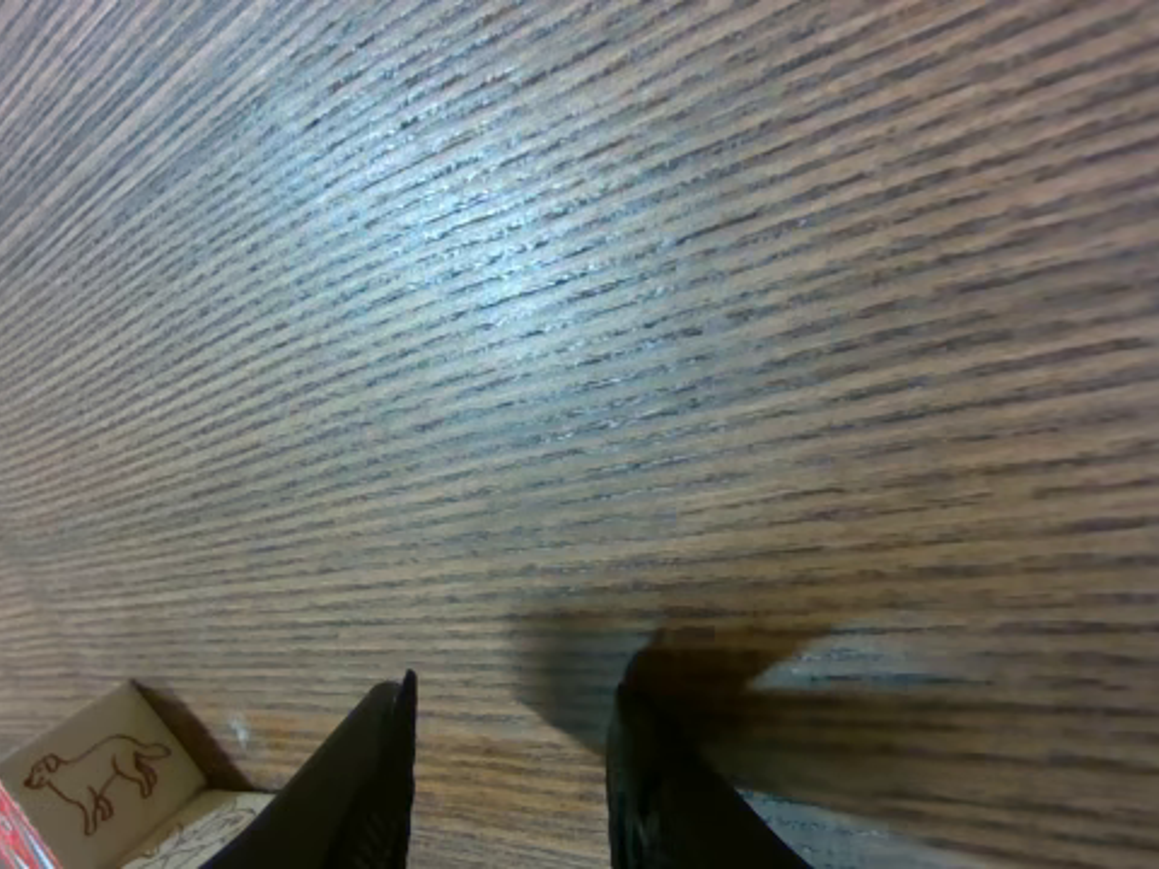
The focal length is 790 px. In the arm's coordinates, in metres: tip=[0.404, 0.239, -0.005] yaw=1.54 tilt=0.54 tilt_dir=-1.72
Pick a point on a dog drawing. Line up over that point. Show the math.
Dog drawing: at (78, 776)
Where the gripper would land: (544, 682)
Gap right in the image ≈ -0.093 m
Gap up in the image ≈ -0.050 m
Image right, in the arm's axes = (cos(yaw), sin(yaw)) = (cos(1.54), sin(1.54)) = (0.031, 1.000)
Image up, in the arm's axes = (-sin(yaw), cos(yaw)) = (-1.000, 0.031)
Move = gap right · image right + gap up · image up = -0.093 · (0.031, 1.000) + (-0.050) · (-1.000, 0.031) = (0.047, -0.095) m
Target = tip + move = (0.404, 0.239) + (0.047, -0.095) = (0.451, 0.144) m
Length of the move = √(0.047² + (-0.095)²) = 0.106 m
Lined up before moving (within 0.02 m)? 0.106 ≥ 0.02, so no
